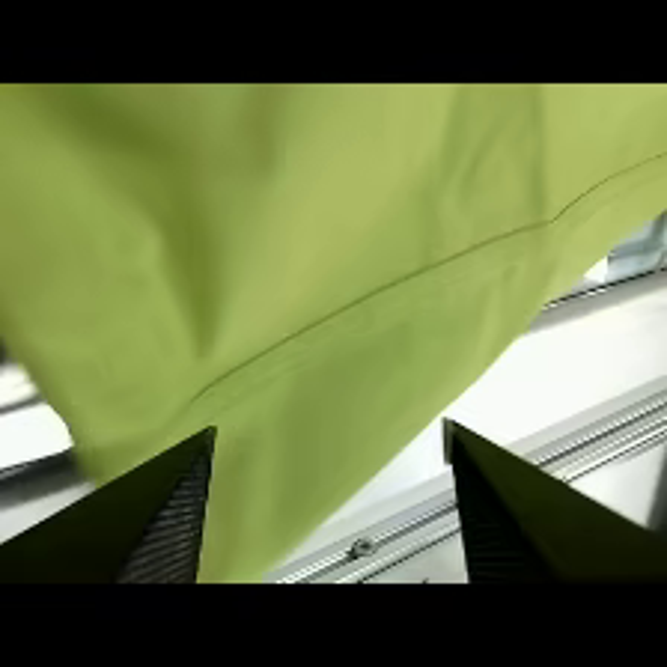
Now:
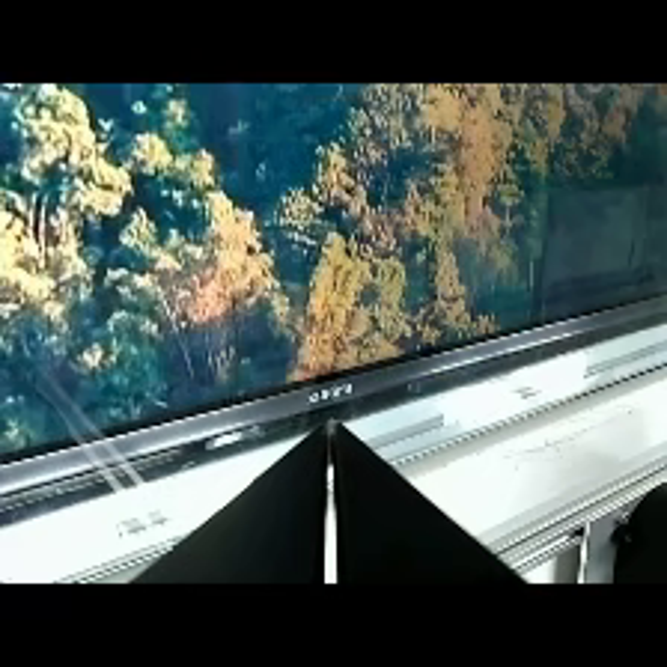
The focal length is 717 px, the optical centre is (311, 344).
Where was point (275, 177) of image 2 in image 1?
out of view
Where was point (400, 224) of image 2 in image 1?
out of view
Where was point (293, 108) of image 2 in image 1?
out of view
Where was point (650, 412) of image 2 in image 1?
out of view
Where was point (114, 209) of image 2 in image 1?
out of view
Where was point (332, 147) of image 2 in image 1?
out of view
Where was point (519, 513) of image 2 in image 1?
[654, 380]
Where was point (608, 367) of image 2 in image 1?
out of view
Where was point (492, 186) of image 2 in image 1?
out of view
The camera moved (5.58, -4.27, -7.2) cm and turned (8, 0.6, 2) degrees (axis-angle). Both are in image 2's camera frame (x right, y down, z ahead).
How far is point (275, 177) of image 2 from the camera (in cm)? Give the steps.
In image 1: out of view, so can't triangulate
Depth ≈ 31.2 cm
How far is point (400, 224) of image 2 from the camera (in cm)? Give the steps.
In image 1: out of view, so can't triangulate
Depth ≈ 35.9 cm
